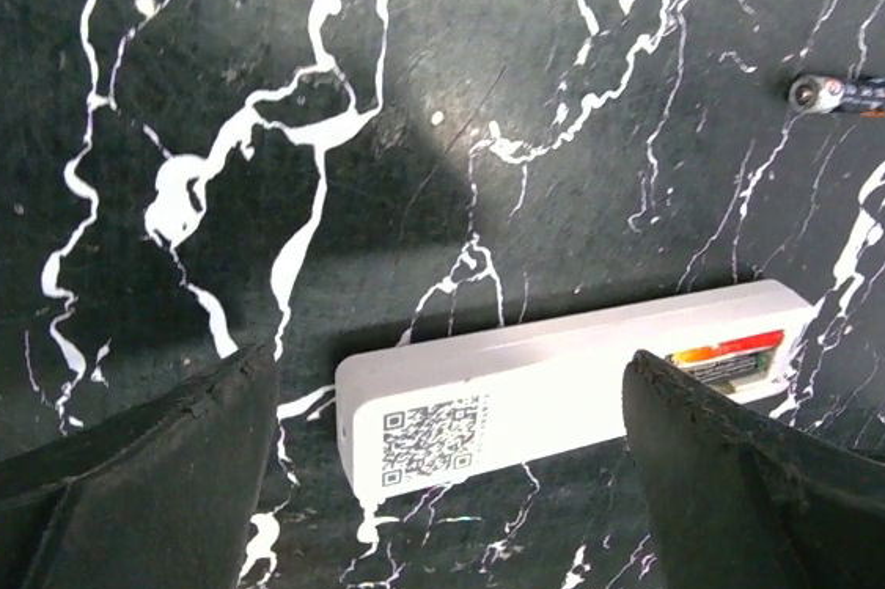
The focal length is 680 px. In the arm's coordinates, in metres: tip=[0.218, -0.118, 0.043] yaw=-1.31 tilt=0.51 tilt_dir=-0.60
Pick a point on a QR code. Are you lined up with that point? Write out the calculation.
QR code: at (429, 435)
Where the gripper would land: (403, 291)
Gap right in the image ~ -0.001 m
Gap up in the image ~ -0.031 m
Image right, in the arm's axes = (cos(yaw), sin(yaw)) = (cos(-1.31), sin(-1.31)) = (0.258, -0.966)
Image up, in the arm's axes = (-sin(yaw), cos(yaw)) = (0.966, 0.258)
Move = gap right * image right + gap up * image up = -0.001 * (0.258, -0.966) + (-0.031) * (0.966, 0.258) = (-0.030, -0.007) m
Goal = tip + move = (0.218, -0.118) + (-0.030, -0.007) = (0.188, -0.125) m
Distance to move = sqrt((-0.030)**2 + (-0.007)**2) = 0.031 m
Lined up (within 0.02 m)? 0.031 >= 0.02, so no
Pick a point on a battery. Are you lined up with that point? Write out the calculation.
Battery: at (824, 95)
Where the gripper would land: (403, 291)
Gap right in the image ~ 0.117 m
Gap up in the image ~ 0.041 m
Image right, in the arm's axes = (cos(yaw), sin(yaw)) = (cos(-1.31), sin(-1.31)) = (0.258, -0.966)
Image up, in the arm's axes = (-sin(yaw), cos(yaw)) = (0.966, 0.258)
Move = gap right * image right + gap up * image up = 0.117 * (0.258, -0.966) + 0.041 * (0.966, 0.258) = (0.070, -0.102) m
Goal = tip + move = (0.218, -0.118) + (0.070, -0.102) = (0.288, -0.220) m
Distance to move = sqrt(0.070**2 + (-0.102)**2) = 0.124 m
Lined up (within 0.02 m)? 0.124 >= 0.02, so no
